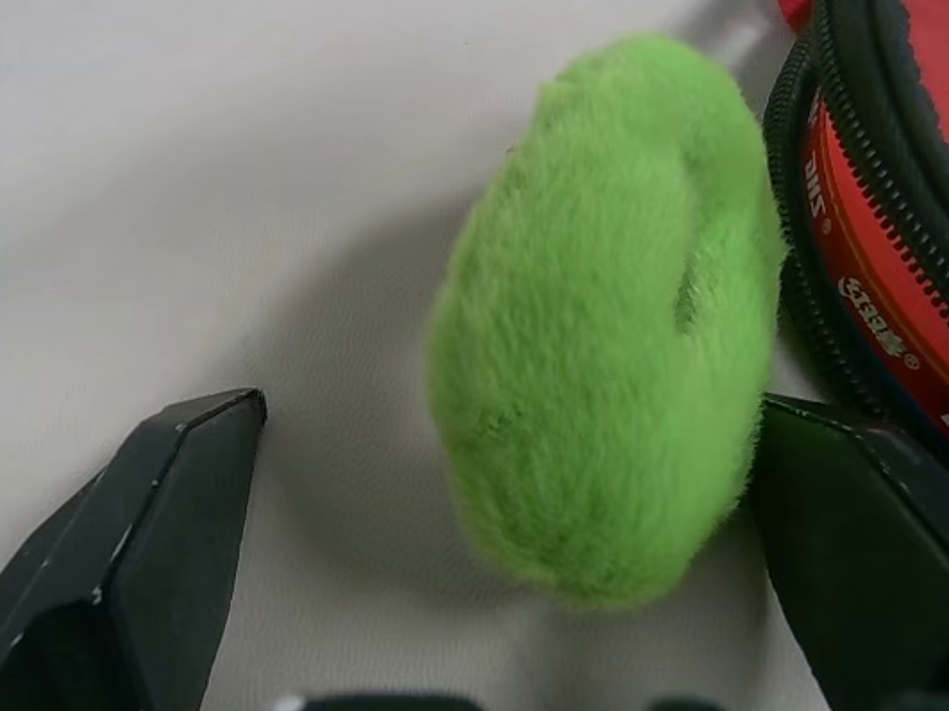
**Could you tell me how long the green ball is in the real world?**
About 0.066 m

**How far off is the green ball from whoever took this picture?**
About 0.067 m

